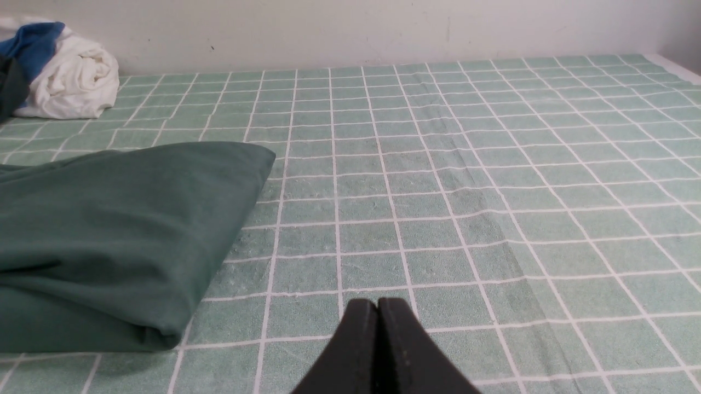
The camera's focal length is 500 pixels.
viewer distance to the point at column 685, row 323 - 12.3 in
farther object (the point at column 625, row 253 | the point at column 302, row 342) - the point at column 625, row 253
the point at column 269, row 85 depth - 27.0 in
the point at column 430, row 365 depth from viewpoint - 3.3 in
the point at column 372, row 280 distance from viewpoint - 13.7 in
